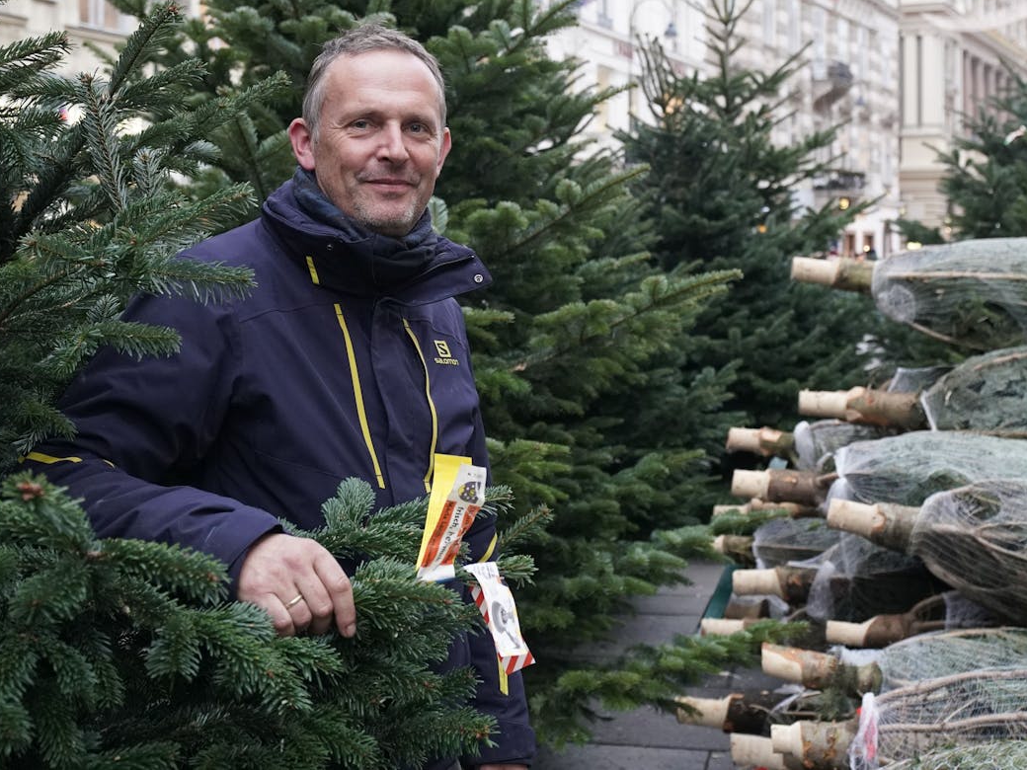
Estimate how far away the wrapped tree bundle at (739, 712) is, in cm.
416.0
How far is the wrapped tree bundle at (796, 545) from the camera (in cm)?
537.5
